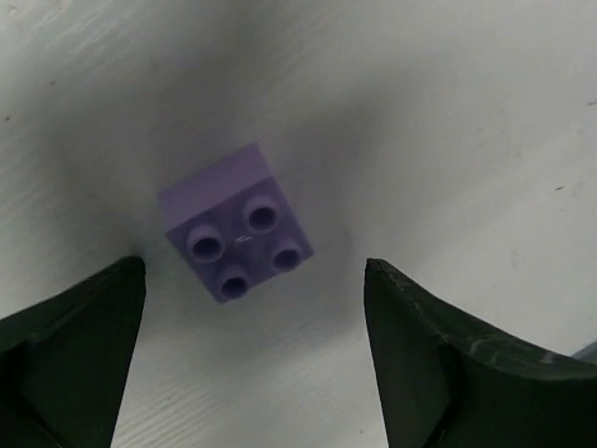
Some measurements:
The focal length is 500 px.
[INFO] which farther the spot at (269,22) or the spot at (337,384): The spot at (337,384)
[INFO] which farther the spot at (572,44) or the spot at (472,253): The spot at (472,253)
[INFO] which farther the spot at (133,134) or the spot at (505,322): The spot at (505,322)
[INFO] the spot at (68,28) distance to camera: 4 inches
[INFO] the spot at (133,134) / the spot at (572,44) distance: 5 inches
